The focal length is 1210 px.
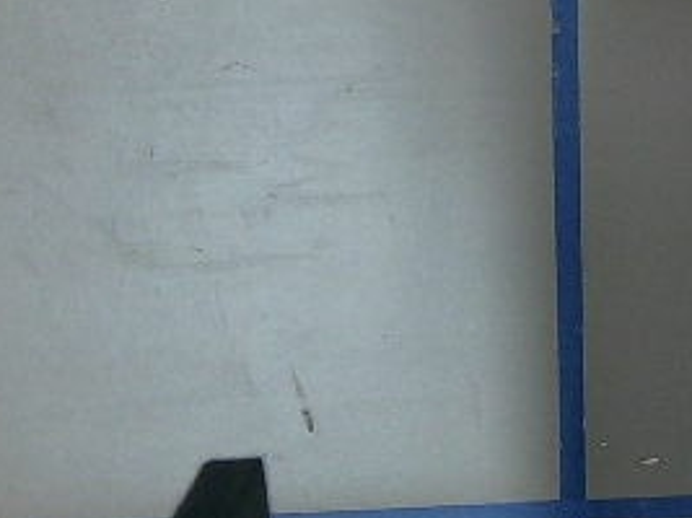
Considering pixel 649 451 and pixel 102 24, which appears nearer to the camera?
pixel 102 24

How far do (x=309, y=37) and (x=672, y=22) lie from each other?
0.13 metres

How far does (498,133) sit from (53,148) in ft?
0.53

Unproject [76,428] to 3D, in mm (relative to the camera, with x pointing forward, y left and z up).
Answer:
(493, 101, -64)

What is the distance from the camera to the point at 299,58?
438 mm

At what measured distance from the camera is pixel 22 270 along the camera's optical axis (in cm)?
47.5

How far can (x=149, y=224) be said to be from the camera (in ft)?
1.52

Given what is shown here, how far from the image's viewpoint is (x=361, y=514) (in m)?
0.49

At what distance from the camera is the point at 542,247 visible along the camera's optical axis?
1.476 feet

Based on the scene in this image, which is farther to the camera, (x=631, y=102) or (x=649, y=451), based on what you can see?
(x=649, y=451)

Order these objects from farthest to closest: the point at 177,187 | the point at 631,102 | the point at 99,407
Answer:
the point at 99,407
the point at 177,187
the point at 631,102

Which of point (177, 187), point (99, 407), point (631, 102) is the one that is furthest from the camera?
point (99, 407)

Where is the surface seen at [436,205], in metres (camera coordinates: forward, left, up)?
(0.450, -0.033, 0.020)

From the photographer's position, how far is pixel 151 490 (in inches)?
19.62

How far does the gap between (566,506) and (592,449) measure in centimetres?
2.7

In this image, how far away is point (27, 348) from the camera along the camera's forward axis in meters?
0.48

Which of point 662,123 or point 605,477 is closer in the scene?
point 662,123

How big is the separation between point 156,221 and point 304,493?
12.2 centimetres

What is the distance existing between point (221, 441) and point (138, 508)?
44mm

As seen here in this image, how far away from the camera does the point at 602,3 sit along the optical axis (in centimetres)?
41.9

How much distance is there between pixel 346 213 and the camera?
0.45 meters

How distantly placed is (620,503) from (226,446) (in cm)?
15.6

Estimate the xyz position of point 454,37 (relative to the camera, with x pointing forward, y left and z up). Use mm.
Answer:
(429, -38, 79)
